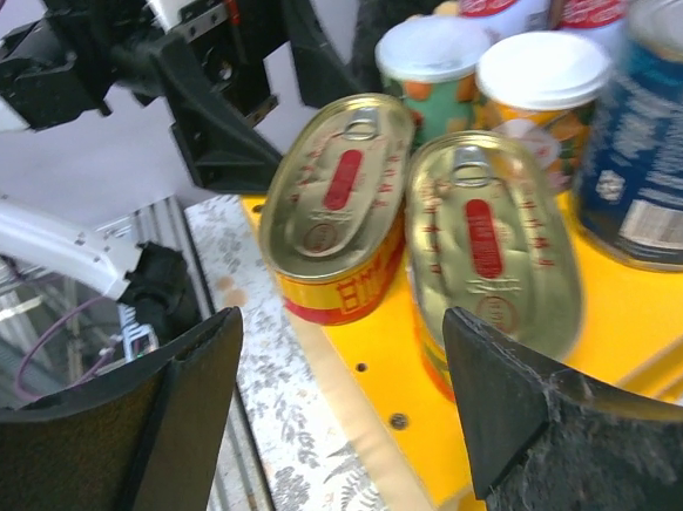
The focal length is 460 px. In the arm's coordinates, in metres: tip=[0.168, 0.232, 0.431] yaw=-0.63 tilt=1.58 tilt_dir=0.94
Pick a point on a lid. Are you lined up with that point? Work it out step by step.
Lid: pixel (437, 48)
Where the gripper would land if it went straight down: (369, 408)
Gap right in the picture ≈ 0.053 m
Gap up in the picture ≈ 0.184 m
Picture right, in the arm's axes = (cos(yaw), sin(yaw)) = (cos(-0.63), sin(-0.63)) = (0.808, -0.589)
Picture up, in the arm's axes = (-sin(yaw), cos(yaw)) = (0.589, 0.808)
Move = gap right · picture right + gap up · picture up = 0.053 · (0.808, -0.589) + 0.184 · (0.589, 0.808) = (0.151, 0.117) m
Target = tip + move = (0.168, 0.232) + (0.151, 0.117) = (0.319, 0.349) m
Distance to move = √(0.151² + 0.117²) = 0.191 m
Lined up (within 0.02 m)? 0.191 ≥ 0.02, so no
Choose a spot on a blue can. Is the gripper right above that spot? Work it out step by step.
Blue can: pixel (644, 183)
Where the gripper would land if it went straight down: (369, 408)
Gap right in the picture ≈ 0.130 m
Gap up in the picture ≈ 0.073 m
Picture right, in the arm's axes = (cos(yaw), sin(yaw)) = (cos(-0.63), sin(-0.63)) = (0.808, -0.589)
Picture up, in the arm's axes = (-sin(yaw), cos(yaw)) = (0.589, 0.808)
Move = gap right · picture right + gap up · picture up = 0.130 · (0.808, -0.589) + 0.073 · (0.589, 0.808) = (0.148, -0.018) m
Target = tip + move = (0.168, 0.232) + (0.148, -0.018) = (0.316, 0.214) m
Distance to move = √(0.148² + (-0.018)²) = 0.149 m
Lined up (within 0.02 m)? 0.149 ≥ 0.02, so no
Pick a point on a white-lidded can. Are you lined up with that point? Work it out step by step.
White-lidded can: pixel (507, 1)
Where the gripper would land if it went straight down: (369, 408)
Gap right in the picture ≈ 0.095 m
Gap up in the picture ≈ 0.202 m
Picture right, in the arm's axes = (cos(yaw), sin(yaw)) = (cos(-0.63), sin(-0.63)) = (0.808, -0.589)
Picture up, in the arm's axes = (-sin(yaw), cos(yaw)) = (0.589, 0.808)
Move = gap right · picture right + gap up · picture up = 0.095 · (0.808, -0.589) + 0.202 · (0.589, 0.808) = (0.196, 0.107) m
Target = tip + move = (0.168, 0.232) + (0.196, 0.107) = (0.364, 0.339) m
Distance to move = √(0.196² + 0.107²) = 0.223 m
Lined up (within 0.02 m)? 0.223 ≥ 0.02, so no
